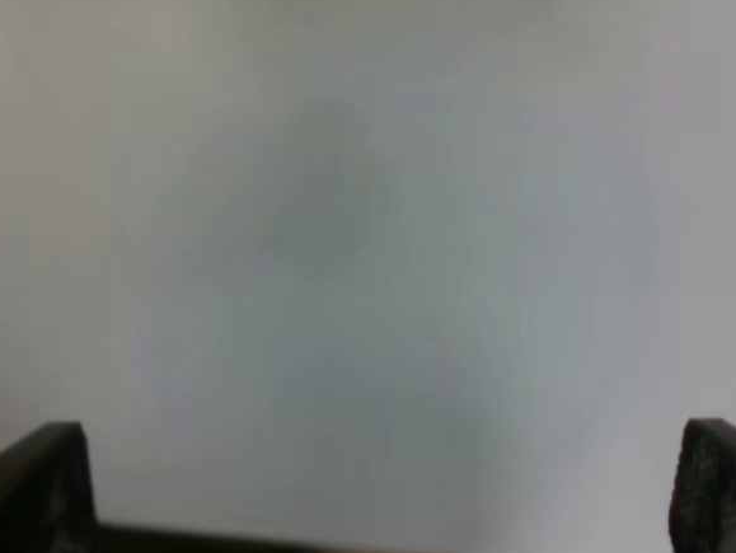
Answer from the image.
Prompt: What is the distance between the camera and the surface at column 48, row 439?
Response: 11 centimetres

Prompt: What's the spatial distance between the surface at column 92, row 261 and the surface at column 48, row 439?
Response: 23 centimetres

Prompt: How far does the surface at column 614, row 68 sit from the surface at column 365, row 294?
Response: 14 centimetres

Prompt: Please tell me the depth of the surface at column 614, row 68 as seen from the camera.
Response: 33 centimetres

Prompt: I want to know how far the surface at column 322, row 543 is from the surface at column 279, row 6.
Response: 22 centimetres

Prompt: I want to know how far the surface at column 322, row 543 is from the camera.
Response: 31 centimetres

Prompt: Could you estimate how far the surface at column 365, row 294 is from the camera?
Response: 33 centimetres

